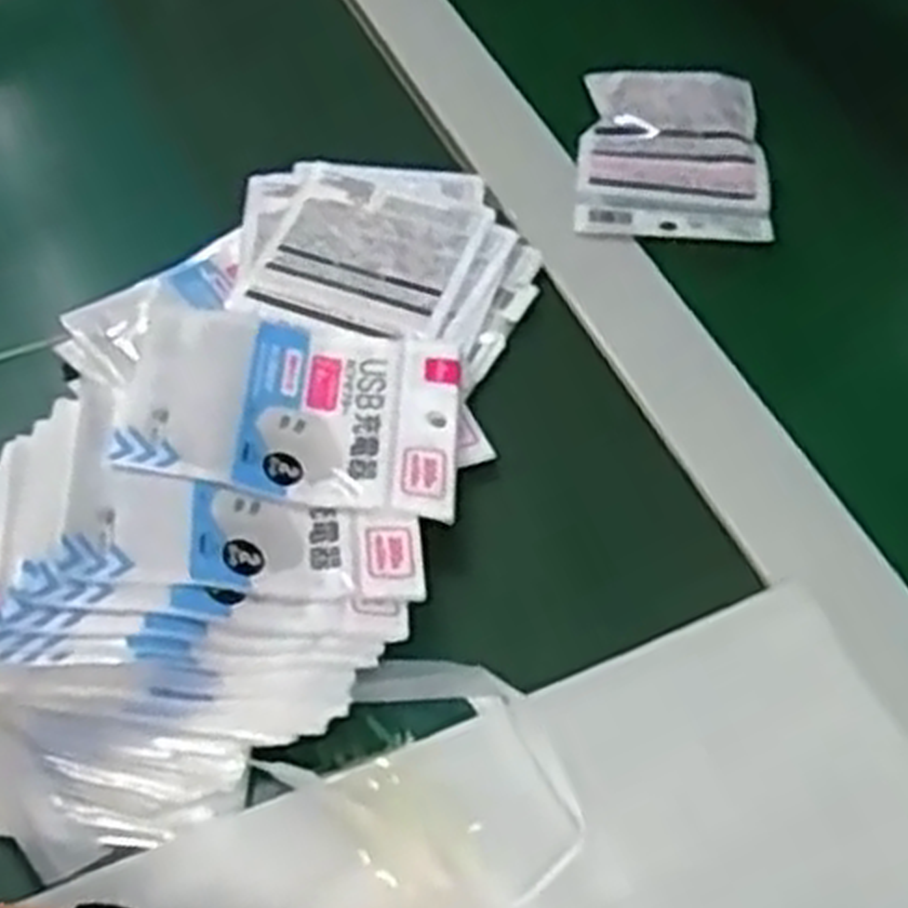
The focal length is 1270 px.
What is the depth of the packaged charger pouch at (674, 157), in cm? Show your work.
Opposite edges: (575, 177), (770, 178)
Physical size: about 10.3 cm
Size in the image = sqrt((770 - 575)^2 + (178 - 177)^2) = 195 px
Depth = focal length * physical size / size in the image = 1270 * 10.3 / 195 = 67.1 cm
